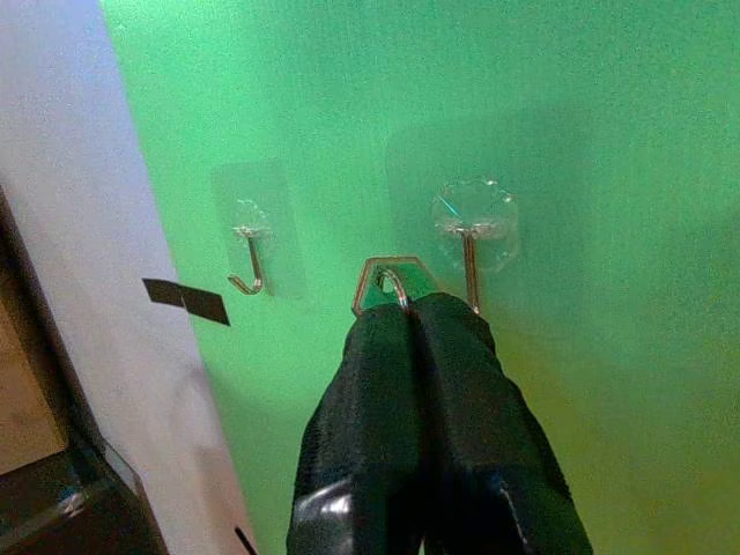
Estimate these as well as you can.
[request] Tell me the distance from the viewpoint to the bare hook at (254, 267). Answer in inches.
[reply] That's 7.7 in.
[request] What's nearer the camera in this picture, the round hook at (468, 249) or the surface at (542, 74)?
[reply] The surface at (542, 74) sits closer.
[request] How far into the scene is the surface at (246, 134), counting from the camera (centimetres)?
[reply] Depth: 17.2 cm.
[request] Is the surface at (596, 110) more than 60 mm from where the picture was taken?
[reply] Yes.
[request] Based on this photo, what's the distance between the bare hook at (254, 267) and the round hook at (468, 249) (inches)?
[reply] Close to 4.2 in.
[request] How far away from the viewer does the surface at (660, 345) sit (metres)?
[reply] It's 0.096 m away.
